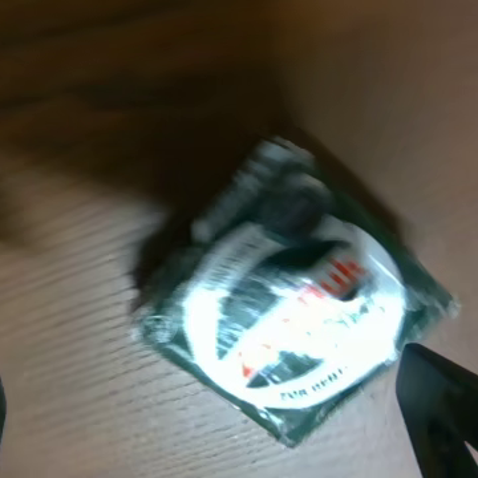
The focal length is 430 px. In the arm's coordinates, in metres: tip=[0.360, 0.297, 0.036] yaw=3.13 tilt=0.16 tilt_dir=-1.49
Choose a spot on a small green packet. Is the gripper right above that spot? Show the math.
Small green packet: at (290, 303)
Spot straight below the gripper: (190, 346)
Gap right in the image: about 0.026 m
Gap up in the image: about 0.013 m
Image right, in the arm's axes = (cos(yaw), sin(yaw)) = (cos(3.13), sin(3.13)) = (-1.000, 0.012)
Image up, in the arm's axes = (-sin(yaw), cos(yaw)) = (-0.012, -1.000)
Move = gap right * image right + gap up * image up = 0.026 * (-1.000, 0.012) + 0.013 * (-0.012, -1.000) = (-0.026, -0.013) m
New position = tip + move = (0.360, 0.297) + (-0.026, -0.013) = (0.334, 0.284) m
Distance to move = sqrt((-0.026)^2 + (-0.013)^2) = 0.029 m
Lined up (within 0.02 m)? 0.029 >= 0.02, so no
